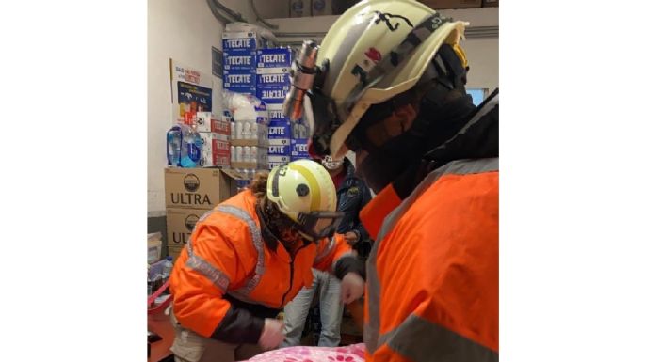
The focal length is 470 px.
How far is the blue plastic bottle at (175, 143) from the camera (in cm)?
369.5
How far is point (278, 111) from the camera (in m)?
4.602
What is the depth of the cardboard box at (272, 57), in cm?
456.2
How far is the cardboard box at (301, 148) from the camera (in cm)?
457.8
